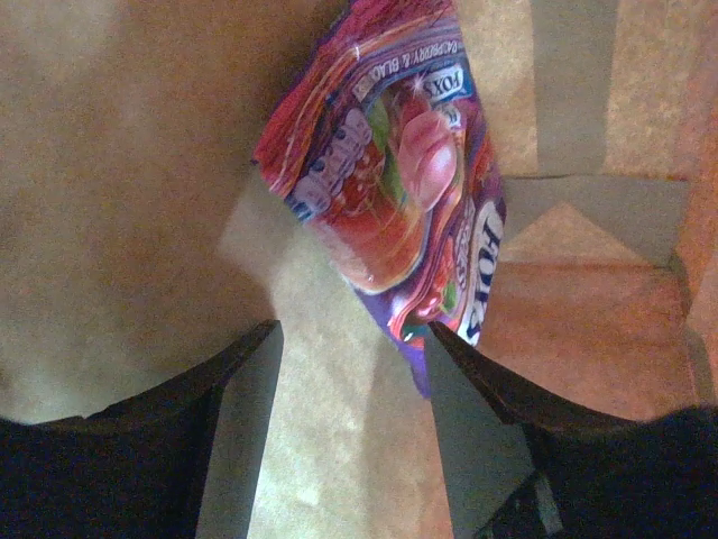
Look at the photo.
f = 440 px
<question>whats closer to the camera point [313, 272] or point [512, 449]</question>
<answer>point [512, 449]</answer>
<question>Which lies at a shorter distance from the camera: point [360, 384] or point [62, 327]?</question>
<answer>point [62, 327]</answer>
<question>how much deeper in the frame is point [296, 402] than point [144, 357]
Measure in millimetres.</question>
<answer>49</answer>
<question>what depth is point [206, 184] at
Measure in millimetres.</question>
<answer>129</answer>
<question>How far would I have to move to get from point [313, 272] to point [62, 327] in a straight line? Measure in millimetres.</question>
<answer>86</answer>
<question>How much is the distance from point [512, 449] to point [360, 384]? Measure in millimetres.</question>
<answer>134</answer>
